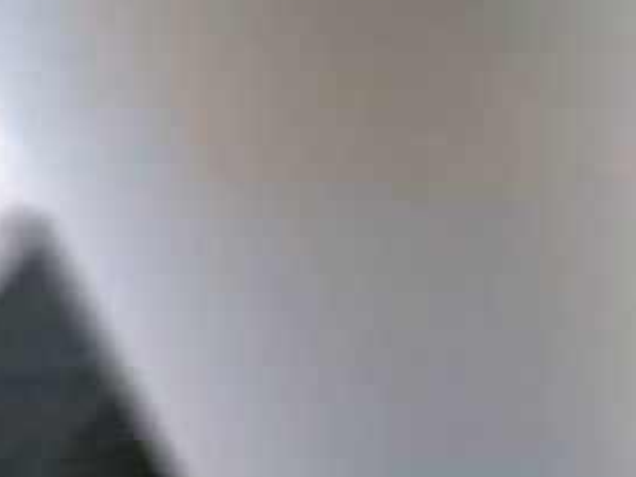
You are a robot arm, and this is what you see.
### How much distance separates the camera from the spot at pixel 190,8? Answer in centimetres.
4.6 centimetres from the camera.

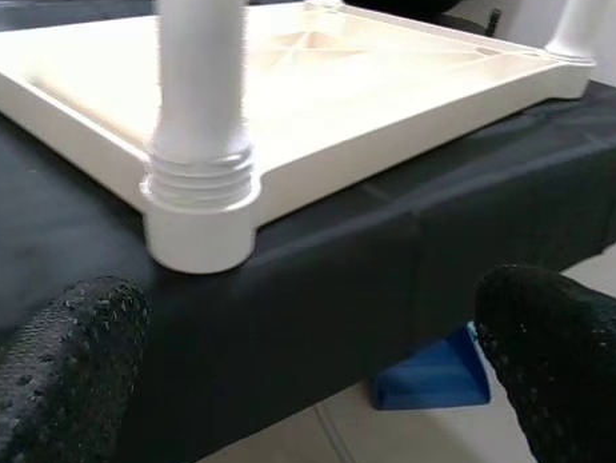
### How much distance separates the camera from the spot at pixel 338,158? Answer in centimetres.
32.6 centimetres from the camera.

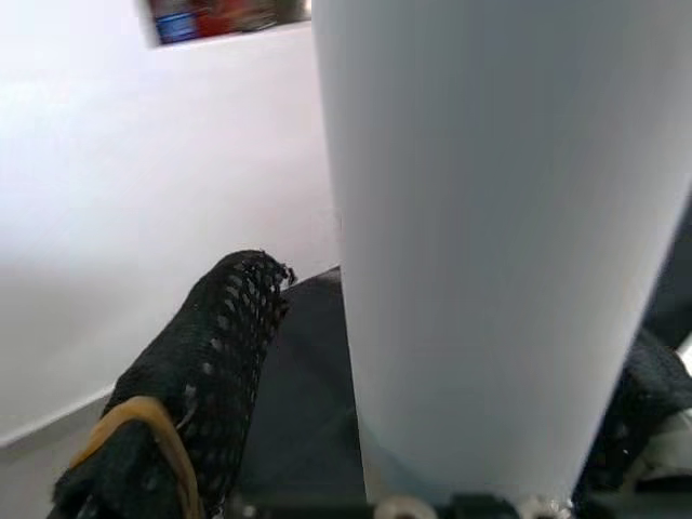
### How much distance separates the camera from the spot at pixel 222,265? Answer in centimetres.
8.5 centimetres from the camera.

